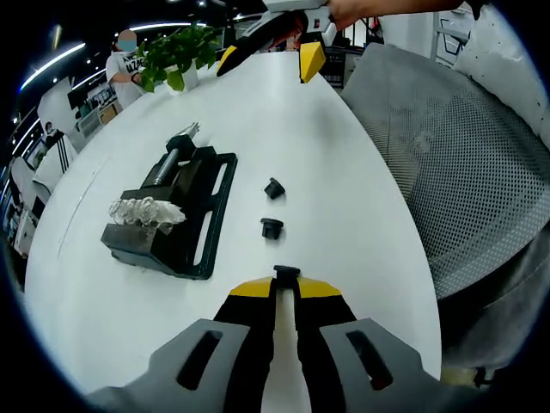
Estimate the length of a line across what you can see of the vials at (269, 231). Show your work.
Real size ≈ 1.7 cm
Edge pixels: (268, 239), (272, 218)
Size in the image = √((272 - 268)² + (239 - 218)²) = 21 px
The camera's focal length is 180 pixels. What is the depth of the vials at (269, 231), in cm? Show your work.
Distance = focal length × real size / size in the image = 180 × 1.7 / 21 = 14.6 cm
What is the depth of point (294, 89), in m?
0.41
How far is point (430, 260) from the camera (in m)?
0.13
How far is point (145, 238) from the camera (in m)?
0.10
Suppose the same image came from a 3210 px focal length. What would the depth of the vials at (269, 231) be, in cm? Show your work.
Distance = focal length × real size / size in the image = 3210 × 1.7 / 21 = 259.9 cm
